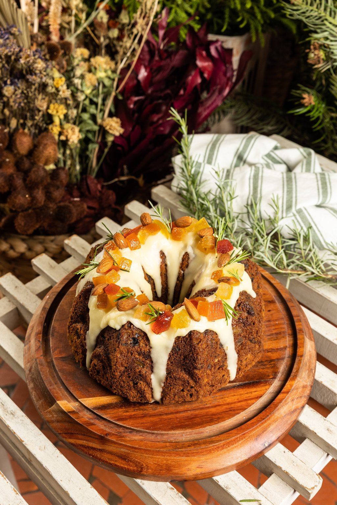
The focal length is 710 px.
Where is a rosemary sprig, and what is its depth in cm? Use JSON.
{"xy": [161, 216], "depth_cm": 83.7}
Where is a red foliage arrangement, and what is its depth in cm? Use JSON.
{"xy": [165, 90], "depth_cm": 122.6}
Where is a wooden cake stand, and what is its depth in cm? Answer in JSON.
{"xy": [180, 423], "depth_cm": 75.1}
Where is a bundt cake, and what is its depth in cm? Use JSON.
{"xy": [149, 320], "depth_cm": 75.0}
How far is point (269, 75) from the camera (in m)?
1.558
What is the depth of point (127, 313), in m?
0.754
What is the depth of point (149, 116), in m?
1.203
